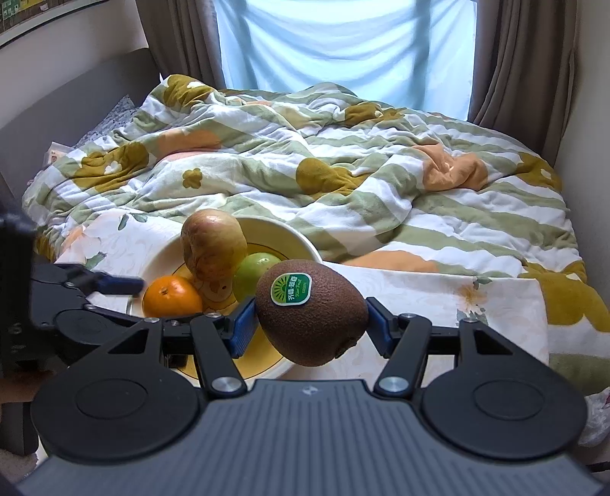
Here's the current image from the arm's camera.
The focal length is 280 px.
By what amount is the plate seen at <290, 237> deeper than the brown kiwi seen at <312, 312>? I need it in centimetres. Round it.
~17 cm
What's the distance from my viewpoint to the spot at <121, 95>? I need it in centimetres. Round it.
~113 cm
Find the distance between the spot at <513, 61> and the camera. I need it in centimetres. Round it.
~73 cm
